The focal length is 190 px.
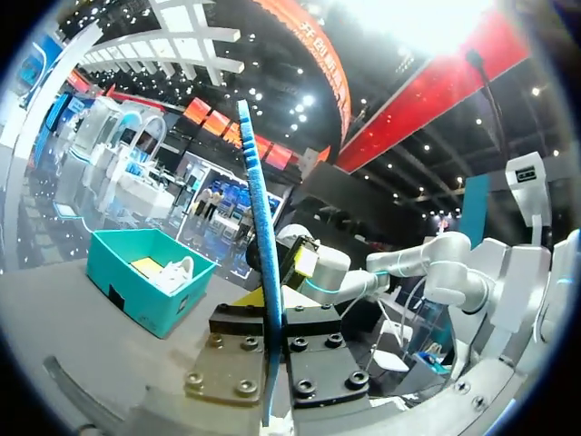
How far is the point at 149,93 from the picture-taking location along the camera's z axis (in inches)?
215.48

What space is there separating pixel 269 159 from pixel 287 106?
78.16 inches

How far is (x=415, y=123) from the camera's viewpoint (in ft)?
9.63

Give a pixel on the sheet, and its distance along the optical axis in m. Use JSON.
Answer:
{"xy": [264, 273], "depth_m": 0.082}

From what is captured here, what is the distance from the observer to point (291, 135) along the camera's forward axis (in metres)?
6.46

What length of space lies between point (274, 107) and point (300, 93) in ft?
4.25

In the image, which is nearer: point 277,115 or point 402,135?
point 402,135

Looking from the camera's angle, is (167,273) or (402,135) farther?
(402,135)

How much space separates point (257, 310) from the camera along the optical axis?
84 mm

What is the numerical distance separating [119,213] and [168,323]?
13.555 feet

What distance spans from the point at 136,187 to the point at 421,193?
9087mm

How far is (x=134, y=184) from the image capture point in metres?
3.75

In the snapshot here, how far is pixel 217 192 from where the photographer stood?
6.24 m

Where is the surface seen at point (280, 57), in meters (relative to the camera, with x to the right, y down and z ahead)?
(-0.086, -4.045, 3.621)

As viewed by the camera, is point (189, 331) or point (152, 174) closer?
point (189, 331)

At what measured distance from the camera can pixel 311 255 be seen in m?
0.23

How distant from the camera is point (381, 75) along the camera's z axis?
3134mm

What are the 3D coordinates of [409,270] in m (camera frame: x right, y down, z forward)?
(0.371, 0.156, 0.465)
